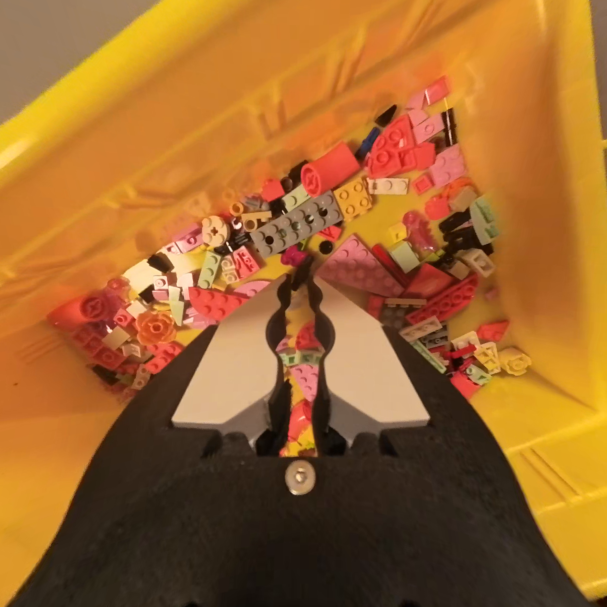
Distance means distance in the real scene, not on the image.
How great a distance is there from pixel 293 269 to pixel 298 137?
68mm

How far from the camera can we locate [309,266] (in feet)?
0.48

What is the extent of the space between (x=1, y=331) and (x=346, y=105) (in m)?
0.20

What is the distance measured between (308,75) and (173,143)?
3.8 centimetres

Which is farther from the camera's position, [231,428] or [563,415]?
[563,415]

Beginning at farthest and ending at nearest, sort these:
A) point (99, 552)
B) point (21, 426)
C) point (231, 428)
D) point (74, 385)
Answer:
point (74, 385) → point (21, 426) → point (231, 428) → point (99, 552)

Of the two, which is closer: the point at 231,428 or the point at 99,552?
the point at 99,552

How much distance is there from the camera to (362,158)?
0.13m

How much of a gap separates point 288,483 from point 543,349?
179mm

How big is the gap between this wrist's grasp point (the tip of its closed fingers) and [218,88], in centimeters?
10.5

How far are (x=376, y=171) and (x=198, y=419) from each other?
13.5 cm

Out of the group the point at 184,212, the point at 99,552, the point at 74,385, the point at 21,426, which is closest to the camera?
the point at 99,552

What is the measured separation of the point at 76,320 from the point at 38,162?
0.13m

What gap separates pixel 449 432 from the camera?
6.2 centimetres

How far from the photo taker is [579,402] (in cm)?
14.6

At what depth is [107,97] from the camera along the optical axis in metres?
0.04

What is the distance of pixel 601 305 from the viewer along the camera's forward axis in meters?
0.12

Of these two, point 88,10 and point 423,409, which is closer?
point 423,409

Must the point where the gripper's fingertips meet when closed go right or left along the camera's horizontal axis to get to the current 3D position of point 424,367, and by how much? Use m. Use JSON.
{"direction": "right", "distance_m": 0.037}

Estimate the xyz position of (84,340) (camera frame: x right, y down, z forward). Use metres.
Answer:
(-0.139, 0.023, 0.162)

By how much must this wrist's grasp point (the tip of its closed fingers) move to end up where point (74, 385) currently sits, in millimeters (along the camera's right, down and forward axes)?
(-144, 66, 8)

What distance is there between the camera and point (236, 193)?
0.12m

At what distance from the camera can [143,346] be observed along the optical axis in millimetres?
164

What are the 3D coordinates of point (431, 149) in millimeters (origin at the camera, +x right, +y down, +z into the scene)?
(63, -76, 126)

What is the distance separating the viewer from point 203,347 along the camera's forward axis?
0.281 feet

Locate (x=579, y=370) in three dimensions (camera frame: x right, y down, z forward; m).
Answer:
(0.148, 0.036, 0.136)

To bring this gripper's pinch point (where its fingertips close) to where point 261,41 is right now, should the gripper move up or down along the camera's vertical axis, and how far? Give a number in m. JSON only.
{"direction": "up", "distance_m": 0.033}
